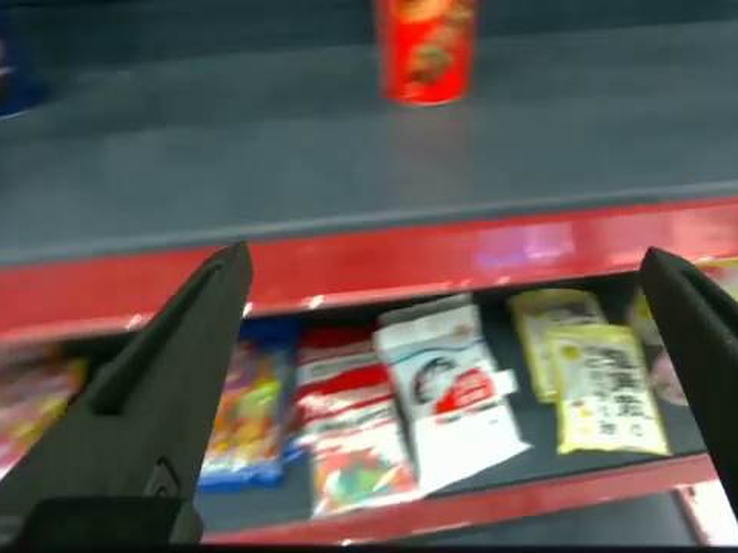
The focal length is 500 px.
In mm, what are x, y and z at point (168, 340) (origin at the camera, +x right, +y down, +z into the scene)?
(-36, 12, 95)

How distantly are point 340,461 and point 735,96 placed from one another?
1.774 ft

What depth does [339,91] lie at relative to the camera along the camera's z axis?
1.412 feet

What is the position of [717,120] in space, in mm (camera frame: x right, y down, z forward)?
(262, -117, 358)

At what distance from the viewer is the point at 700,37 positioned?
48.5cm

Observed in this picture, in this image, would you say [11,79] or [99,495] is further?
[11,79]

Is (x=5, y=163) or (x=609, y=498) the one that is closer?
(x=5, y=163)

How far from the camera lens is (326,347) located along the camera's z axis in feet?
2.386

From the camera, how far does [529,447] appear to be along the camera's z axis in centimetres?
61.5

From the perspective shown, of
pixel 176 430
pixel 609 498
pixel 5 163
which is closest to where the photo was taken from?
pixel 176 430

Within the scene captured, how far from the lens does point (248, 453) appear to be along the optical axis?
0.610 meters

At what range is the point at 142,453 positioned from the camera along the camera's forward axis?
7.5 centimetres

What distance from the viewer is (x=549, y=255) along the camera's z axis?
29.6 centimetres

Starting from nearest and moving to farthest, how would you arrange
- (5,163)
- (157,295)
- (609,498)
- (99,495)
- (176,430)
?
(99,495), (176,430), (157,295), (5,163), (609,498)

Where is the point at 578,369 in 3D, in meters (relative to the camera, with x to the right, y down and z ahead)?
(0.284, 0.126, 0.658)

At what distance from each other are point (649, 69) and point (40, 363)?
83.6 cm

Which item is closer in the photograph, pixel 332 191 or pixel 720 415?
pixel 720 415

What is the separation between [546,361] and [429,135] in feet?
1.425

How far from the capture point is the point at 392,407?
2.041ft

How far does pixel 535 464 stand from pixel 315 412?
0.279 meters

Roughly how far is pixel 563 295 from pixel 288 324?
1.387 feet

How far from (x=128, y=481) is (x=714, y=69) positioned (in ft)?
1.765

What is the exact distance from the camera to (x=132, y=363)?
89 mm
